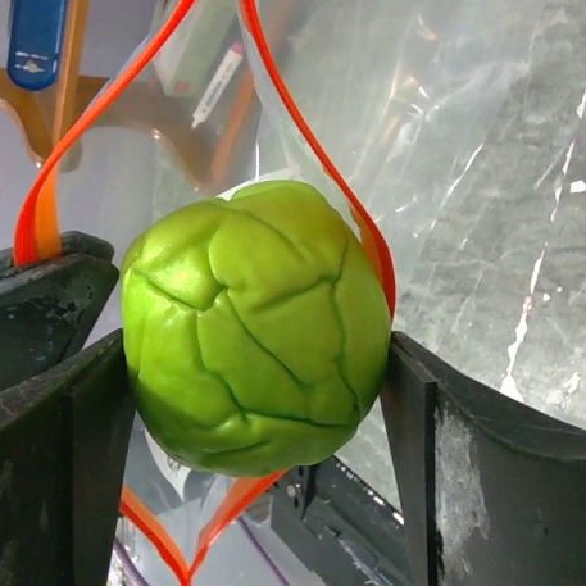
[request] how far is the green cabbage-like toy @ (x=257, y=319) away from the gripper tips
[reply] 1.6 in
